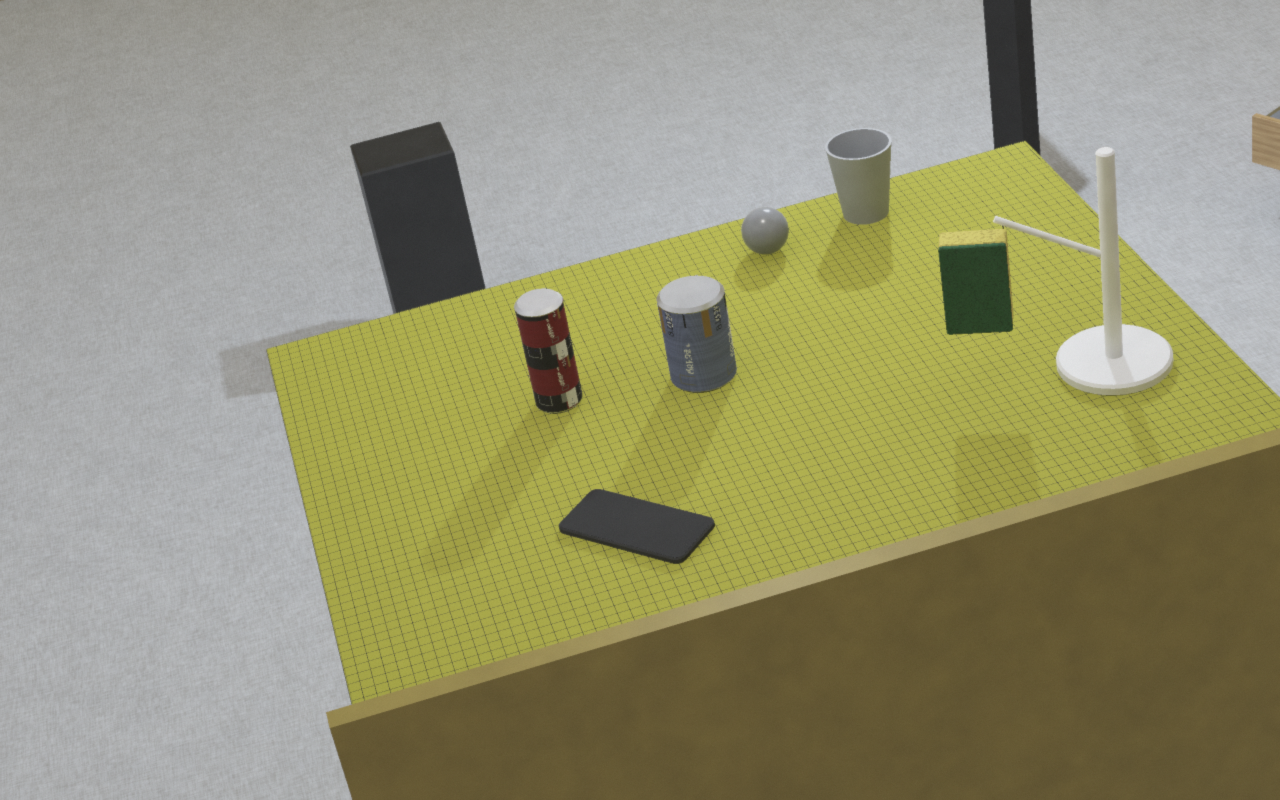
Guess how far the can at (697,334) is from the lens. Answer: Close to 2.34 m.
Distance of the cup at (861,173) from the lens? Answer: Estimated at 2.59 m.
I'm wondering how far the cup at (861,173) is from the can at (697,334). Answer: Roughly 0.37 m in a straight line.
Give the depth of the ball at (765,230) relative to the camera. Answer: 2.57 m.
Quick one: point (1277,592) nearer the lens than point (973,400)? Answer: Yes.
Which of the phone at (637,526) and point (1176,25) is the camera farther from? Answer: Point (1176,25) is the farther one.
